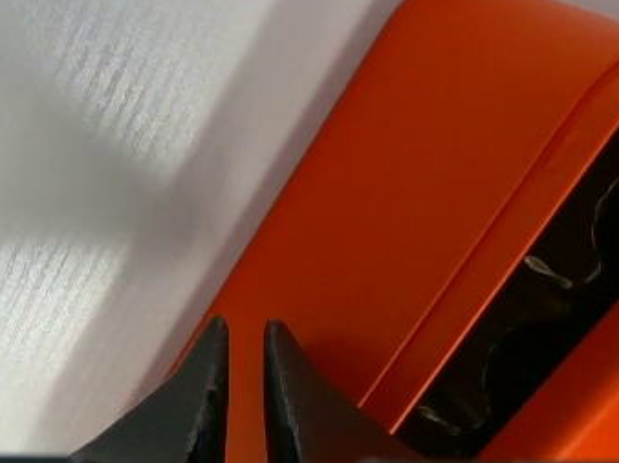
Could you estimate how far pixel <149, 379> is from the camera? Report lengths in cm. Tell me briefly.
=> Close to 17.5 centimetres.
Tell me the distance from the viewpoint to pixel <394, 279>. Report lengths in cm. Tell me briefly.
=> Roughly 14.4 centimetres.
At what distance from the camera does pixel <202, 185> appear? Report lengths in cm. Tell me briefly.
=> Looks like 15.5 centimetres.
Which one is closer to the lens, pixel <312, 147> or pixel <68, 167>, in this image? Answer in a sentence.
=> Pixel <68, 167> is closer to the camera.
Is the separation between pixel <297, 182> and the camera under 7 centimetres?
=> no
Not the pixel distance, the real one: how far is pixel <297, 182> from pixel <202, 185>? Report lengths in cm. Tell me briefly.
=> Approximately 2.3 centimetres.
